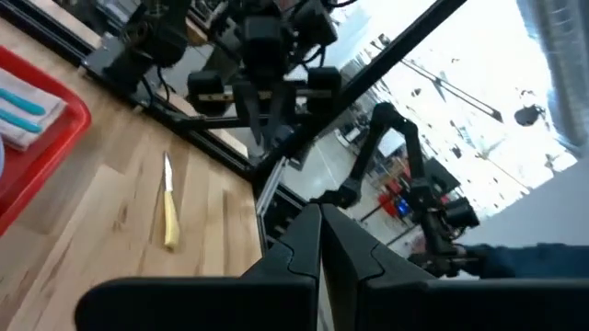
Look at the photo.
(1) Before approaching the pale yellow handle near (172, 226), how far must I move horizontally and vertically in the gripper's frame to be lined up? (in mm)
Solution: 193mm left; 174mm down.
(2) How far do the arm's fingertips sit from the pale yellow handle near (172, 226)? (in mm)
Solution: Roughly 385mm.
